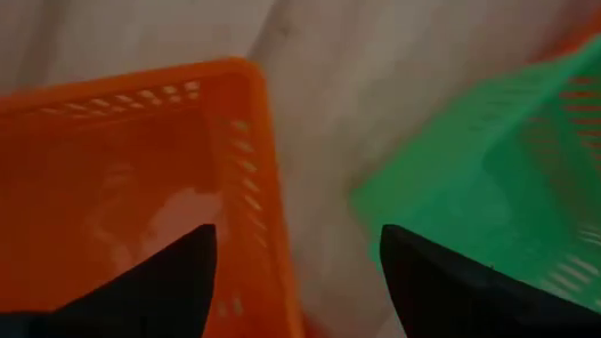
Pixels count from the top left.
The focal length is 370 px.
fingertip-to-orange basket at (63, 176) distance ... 11 cm
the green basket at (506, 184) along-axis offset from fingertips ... 10 cm
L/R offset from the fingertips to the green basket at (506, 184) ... right 13 cm
